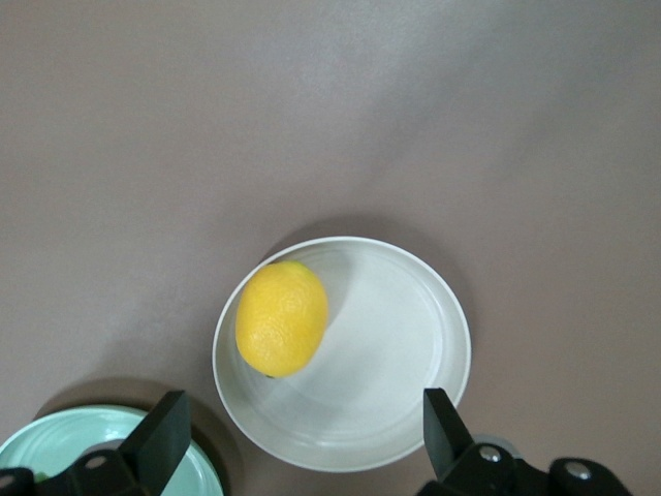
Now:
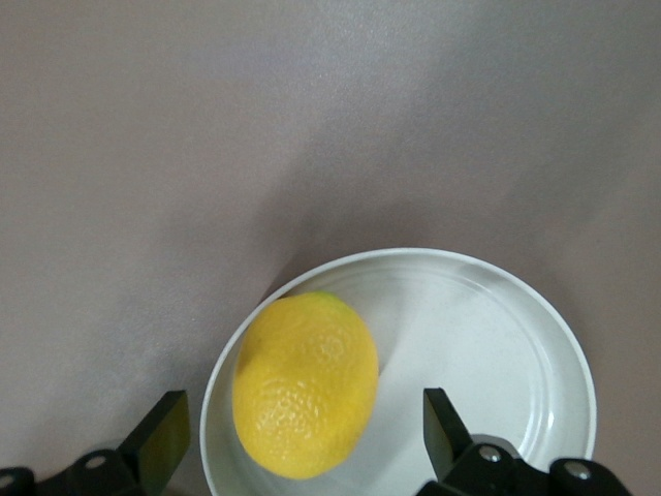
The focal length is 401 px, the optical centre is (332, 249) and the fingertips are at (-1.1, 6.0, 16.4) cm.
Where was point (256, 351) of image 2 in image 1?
[252, 293]
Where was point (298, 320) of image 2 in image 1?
[278, 276]
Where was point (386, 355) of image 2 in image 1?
[338, 307]
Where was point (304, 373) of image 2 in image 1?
[280, 307]
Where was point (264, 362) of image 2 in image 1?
[257, 299]
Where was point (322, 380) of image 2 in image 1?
[290, 311]
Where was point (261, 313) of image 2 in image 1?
[257, 272]
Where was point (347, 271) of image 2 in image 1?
[315, 249]
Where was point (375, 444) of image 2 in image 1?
[328, 367]
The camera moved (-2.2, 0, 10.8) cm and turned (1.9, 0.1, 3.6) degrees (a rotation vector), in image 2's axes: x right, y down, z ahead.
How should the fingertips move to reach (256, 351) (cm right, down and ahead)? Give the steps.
Same point in image 1: (252, 293)
Lens distortion: small
Corrected for the turn = (252, 293) rotated by (-1.9, -0.1, -3.6) degrees = (254, 312)
Parallax in y = 312 - 351 = -39 px
Pixels from centre = 312 - 249 = 63 px
Depth = (focal length * move down - pixels from centre * move ahead) / parallax = (401 * 0 - 63 * 10.8) / (-39) = (0 - 680.4) / (-39) = -680.4 / (-39) = 17.4 cm
Right of the camera = (x - centre x) * depth / focal length = (256 - 332) * 17.4 / 401 = -3.3 cm
Down from the camera = (y - centre y) * depth / focal length = (351 - 249) * 17.4 / 401 = 4.4 cm
Offset = (right, down, depth) - fingertips = (-3.3, 4.4, 17.4) - (-1.1, 6.0, 16.4) = (-2.2, -1.6, 1.0) cm
Between the fingers? maybe
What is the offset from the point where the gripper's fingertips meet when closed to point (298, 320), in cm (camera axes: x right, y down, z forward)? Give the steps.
Same point in image 1: (278, 276)
Lens distortion: small
Corrected for the turn = (278, 276) rotated by (-1.9, -0.1, -3.6) degrees = (279, 293)
Parallax in y = 293 - 320 = -27 px
Pixels from centre = 293 - 249 = 44 px
Depth = (focal length * move down - pixels from centre * move ahead) / parallax = (401 * 0 - 44 * 10.8) / (-27) = (0 - 475.2) / (-27) = -475.2 / (-27) = 17.6 cm
Right of the camera = (x - centre x) * depth / focal length = (298 - 332) * 17.6 / 401 = -1.5 cm
Down from the camera = (y - centre y) * depth / focal length = (320 - 249) * 17.6 / 401 = 3.1 cm
Offset = (right, down, depth) - fingertips = (-1.5, 3.1, 17.6) - (-1.1, 6.0, 16.4) = (-0.4, -2.9, 1.2) cm
Between the fingers? no
